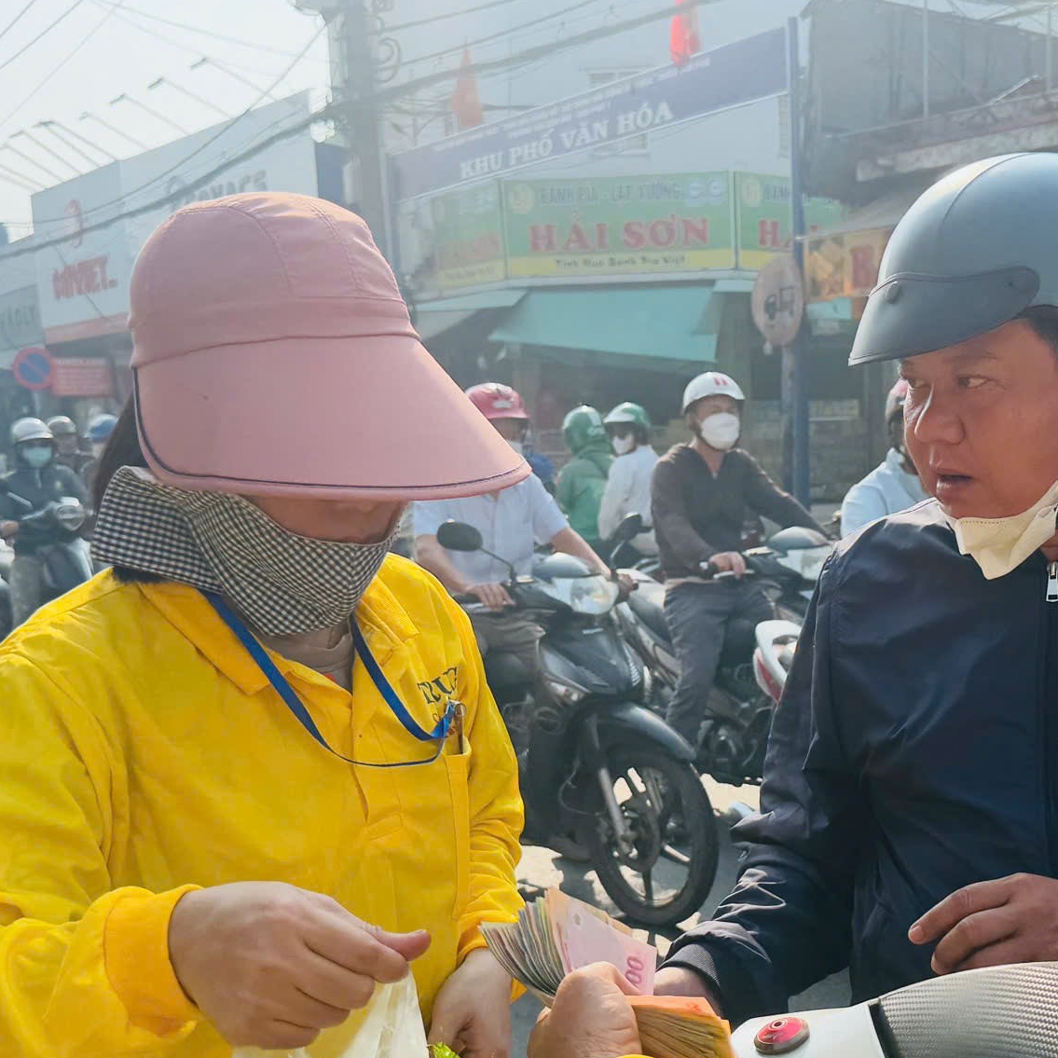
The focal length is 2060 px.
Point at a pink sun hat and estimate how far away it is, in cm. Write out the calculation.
Location: (295, 363)
Edges: (142, 257), (486, 491)
Span in pixels = sqrt((486 - 142)**2 + (491 - 257)**2) = 416 px
True span ~ 31.4 cm
Depth = focal length * true span / span in pixels = 2060 * 31.4 / 416 = 155.5 cm
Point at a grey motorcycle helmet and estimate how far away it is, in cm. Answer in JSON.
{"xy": [1020, 272], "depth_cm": 181.7}
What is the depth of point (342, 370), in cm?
157.0
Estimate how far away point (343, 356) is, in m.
1.577
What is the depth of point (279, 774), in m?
1.592
